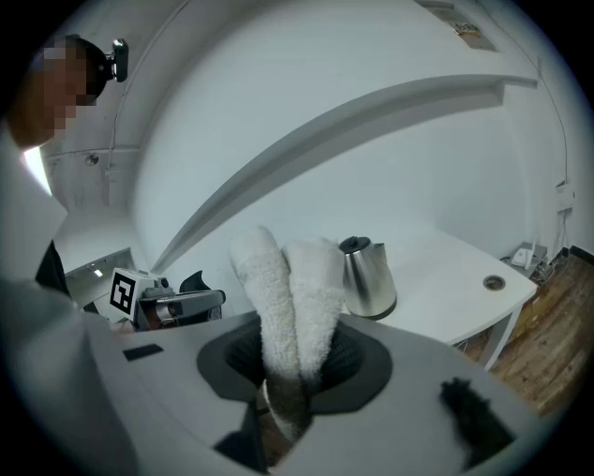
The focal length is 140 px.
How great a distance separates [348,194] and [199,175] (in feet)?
3.21

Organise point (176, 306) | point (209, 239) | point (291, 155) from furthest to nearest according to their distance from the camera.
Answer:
point (209, 239)
point (291, 155)
point (176, 306)

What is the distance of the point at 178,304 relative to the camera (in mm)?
156

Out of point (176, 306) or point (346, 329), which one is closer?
point (346, 329)

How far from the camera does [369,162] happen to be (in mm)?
603

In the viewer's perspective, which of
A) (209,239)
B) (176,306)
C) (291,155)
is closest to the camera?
(176,306)

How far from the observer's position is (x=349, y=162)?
0.64 m

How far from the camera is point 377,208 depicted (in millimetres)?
655

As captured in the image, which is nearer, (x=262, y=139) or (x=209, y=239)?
(x=262, y=139)

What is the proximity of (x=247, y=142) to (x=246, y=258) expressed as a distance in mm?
776

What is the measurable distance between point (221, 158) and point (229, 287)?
44.20 inches

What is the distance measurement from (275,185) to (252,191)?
0.18m

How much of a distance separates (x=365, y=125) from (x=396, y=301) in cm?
77.4

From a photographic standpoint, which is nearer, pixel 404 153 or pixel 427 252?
pixel 427 252

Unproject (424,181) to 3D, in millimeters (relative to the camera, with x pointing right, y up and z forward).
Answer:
(631, 278, 527)

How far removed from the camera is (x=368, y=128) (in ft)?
1.81

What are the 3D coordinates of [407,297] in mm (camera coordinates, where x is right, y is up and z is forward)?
(319, -174, 333)

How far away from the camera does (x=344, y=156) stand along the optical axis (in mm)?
636

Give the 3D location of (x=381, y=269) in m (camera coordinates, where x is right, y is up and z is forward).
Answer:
(0.207, -0.077, 0.312)

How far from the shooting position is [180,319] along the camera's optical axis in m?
0.15

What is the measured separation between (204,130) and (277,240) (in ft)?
2.97

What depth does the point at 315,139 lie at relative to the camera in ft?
2.15

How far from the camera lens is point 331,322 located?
73 millimetres
